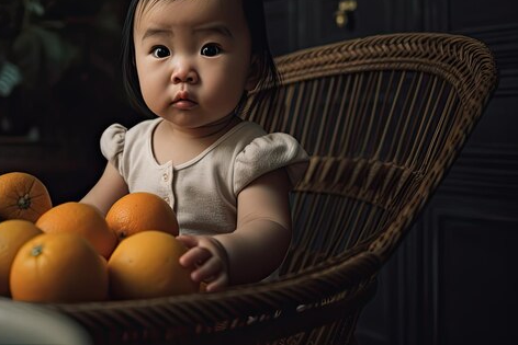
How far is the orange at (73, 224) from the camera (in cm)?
64.3
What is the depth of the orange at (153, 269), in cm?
56.2
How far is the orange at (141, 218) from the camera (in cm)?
68.4
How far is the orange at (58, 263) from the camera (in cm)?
52.5
